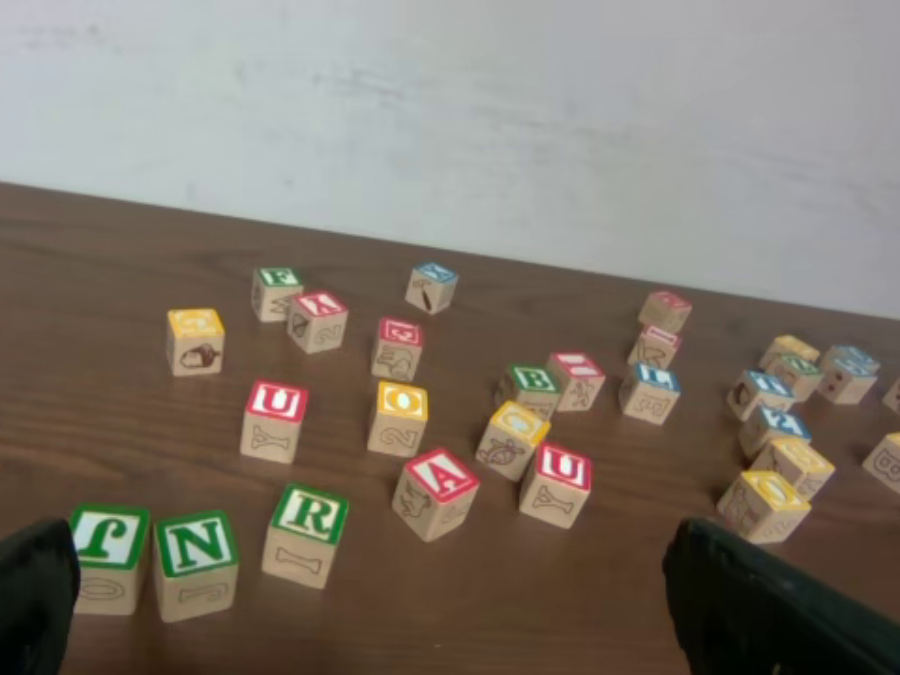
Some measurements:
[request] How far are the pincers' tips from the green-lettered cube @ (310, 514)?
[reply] Around 18.3cm.
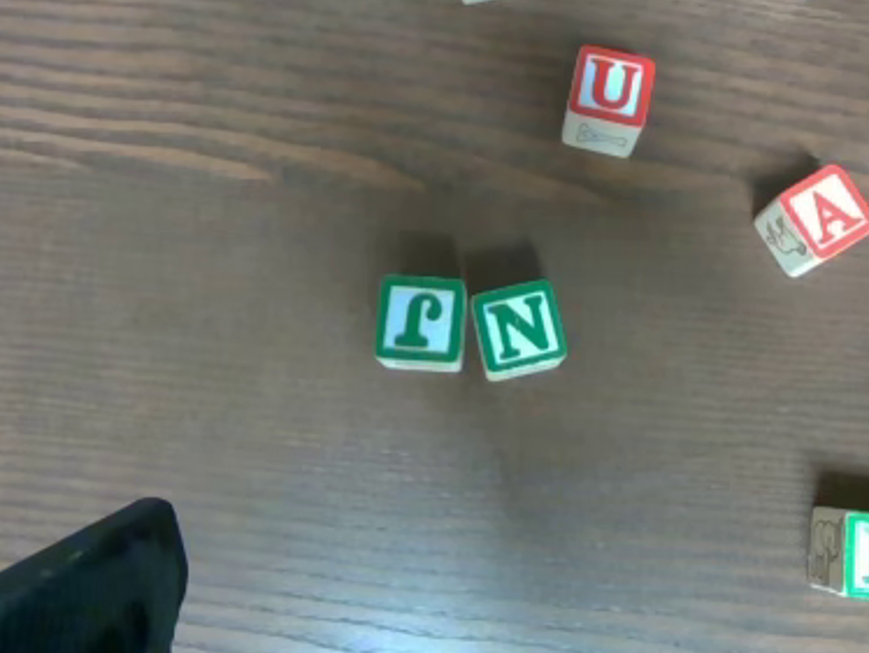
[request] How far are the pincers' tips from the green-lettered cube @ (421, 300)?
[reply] Around 18.0cm.
